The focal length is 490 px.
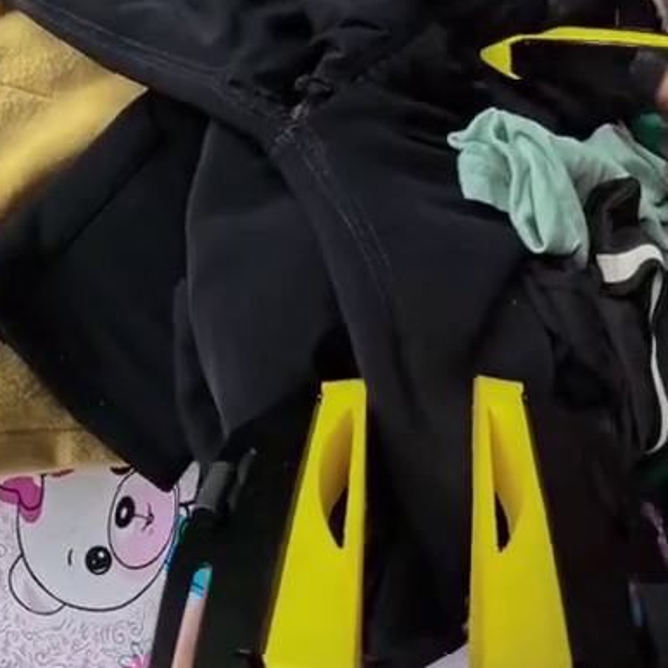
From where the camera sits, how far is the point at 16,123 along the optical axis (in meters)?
0.176

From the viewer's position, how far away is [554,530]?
0.244 feet

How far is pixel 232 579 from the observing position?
0.072 meters

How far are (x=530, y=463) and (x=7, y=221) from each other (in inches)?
7.78

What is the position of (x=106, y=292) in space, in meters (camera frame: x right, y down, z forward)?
(-0.091, -0.018, 0.186)

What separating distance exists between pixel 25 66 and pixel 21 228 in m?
0.084

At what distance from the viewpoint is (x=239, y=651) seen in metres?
0.061

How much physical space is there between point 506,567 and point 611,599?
0.018 metres

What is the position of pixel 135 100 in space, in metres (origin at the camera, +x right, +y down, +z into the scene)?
(-0.092, -0.107, 0.204)

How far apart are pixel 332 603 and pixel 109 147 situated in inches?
7.82

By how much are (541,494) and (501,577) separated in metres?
0.021

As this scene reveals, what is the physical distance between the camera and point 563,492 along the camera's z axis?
0.267 feet

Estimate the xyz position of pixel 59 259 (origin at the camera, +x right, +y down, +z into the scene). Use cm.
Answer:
(-10.9, -3.1, 17.8)

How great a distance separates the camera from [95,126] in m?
0.193

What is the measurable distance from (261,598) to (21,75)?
0.232m

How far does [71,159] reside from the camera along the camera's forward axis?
18.6cm

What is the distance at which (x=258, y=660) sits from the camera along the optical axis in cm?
6.0

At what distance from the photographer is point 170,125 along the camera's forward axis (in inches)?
8.29
